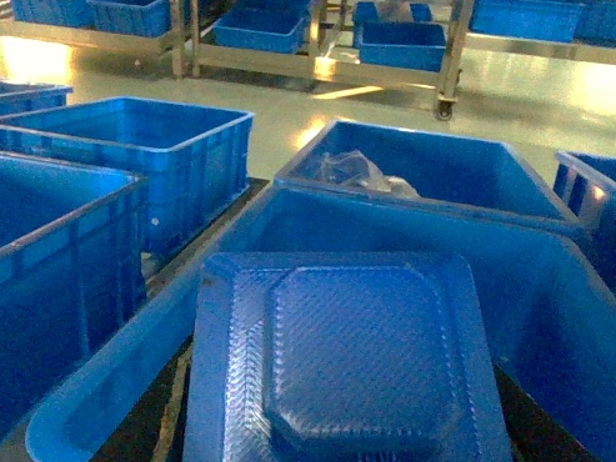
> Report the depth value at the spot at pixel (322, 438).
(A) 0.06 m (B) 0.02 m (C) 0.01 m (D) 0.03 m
A
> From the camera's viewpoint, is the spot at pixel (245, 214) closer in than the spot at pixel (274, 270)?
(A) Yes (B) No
B
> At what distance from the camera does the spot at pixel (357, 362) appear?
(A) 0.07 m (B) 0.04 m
A
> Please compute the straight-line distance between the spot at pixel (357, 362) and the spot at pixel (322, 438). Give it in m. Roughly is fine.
0.01 m.
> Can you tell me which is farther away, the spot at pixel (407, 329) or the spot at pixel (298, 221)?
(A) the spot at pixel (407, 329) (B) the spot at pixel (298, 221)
B
